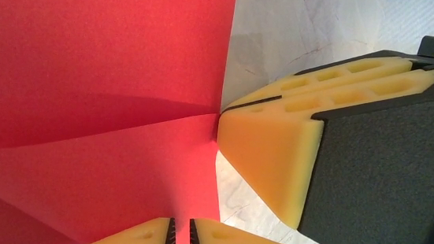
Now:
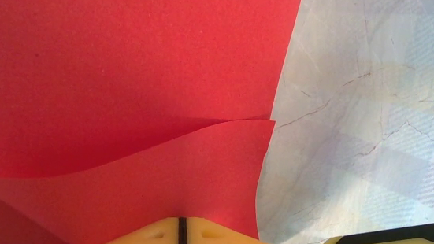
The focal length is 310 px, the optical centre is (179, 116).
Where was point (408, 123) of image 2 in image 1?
hidden
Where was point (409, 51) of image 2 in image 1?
[357, 26]
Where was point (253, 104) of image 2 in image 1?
[195, 84]
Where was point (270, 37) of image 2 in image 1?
[204, 20]
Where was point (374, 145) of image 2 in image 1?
hidden
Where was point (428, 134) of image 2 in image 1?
hidden
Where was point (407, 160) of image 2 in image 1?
hidden
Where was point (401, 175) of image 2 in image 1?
hidden
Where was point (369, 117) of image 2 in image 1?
hidden
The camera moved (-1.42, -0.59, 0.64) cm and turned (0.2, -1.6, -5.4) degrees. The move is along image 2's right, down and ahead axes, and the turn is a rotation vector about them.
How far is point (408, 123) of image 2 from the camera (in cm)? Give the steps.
Match in image 1: hidden, so can't triangulate
Depth ≈ 20.3 cm
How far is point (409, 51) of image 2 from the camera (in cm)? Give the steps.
Match in image 1: (357, 26)
Lens distortion: small
With the camera's turn undone = (357, 26) rotated by (-0.2, 1.6, 5.4) degrees = (376, 43)
Parallax in x = 376 − 409 = -33 px
Pixels from centre = 376 − 179 = 197 px
Depth = (focal length × move right − pixels from centre × move ahead) ÷ parallax = (310 × (-1.42) − 197 × 0.64) ÷ (-33) = (-440.2 − 126.08) ÷ (-33) = -566.28 ÷ (-33) = 17.2 cm
